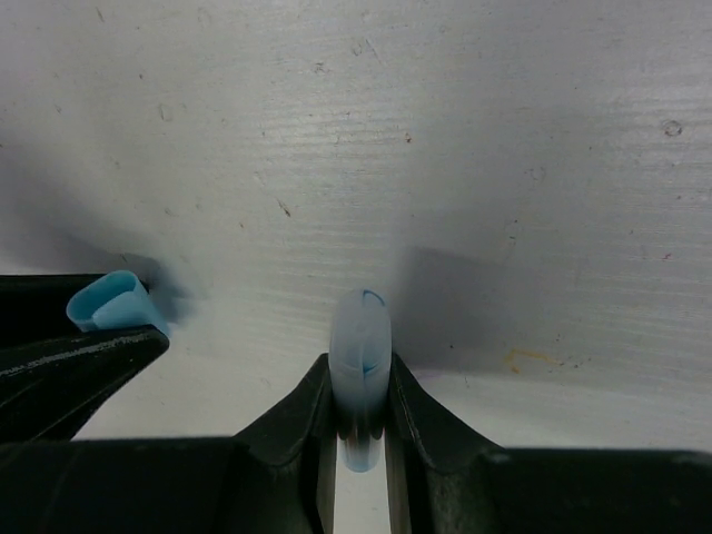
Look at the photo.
Of the two, the cap at (108, 303) and the pale blue highlighter barrel at (361, 334), the farther is the cap.
Of the two, the surface at (254, 338) and the surface at (322, 200), the farther is the surface at (254, 338).
Of the two, the surface at (661, 134) and the surface at (298, 227), the farther is the surface at (298, 227).
Of the two, the surface at (206, 272) and the surface at (438, 241), the farther is the surface at (206, 272).
In camera coordinates, the surface at (600, 325) has a depth of 11.3 cm.
The real-world distance between the pale blue highlighter barrel at (361, 334) and the cap at (108, 303) is approximately 9.5 cm.
The direct distance between the surface at (438, 241) and the surface at (206, 272) works out to 8.5 cm.
